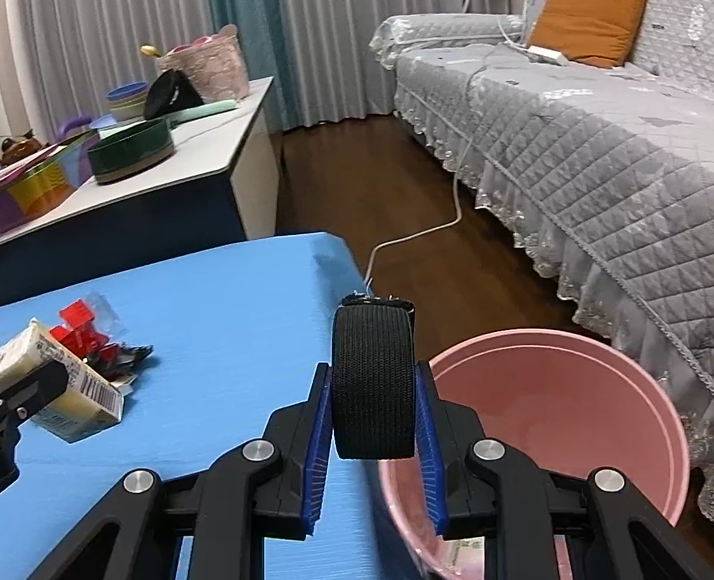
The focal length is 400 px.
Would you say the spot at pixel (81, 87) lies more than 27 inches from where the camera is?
yes

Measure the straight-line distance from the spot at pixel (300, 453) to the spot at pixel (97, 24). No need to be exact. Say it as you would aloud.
one hundred two inches

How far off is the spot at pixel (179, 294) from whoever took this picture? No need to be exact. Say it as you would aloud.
sixteen inches

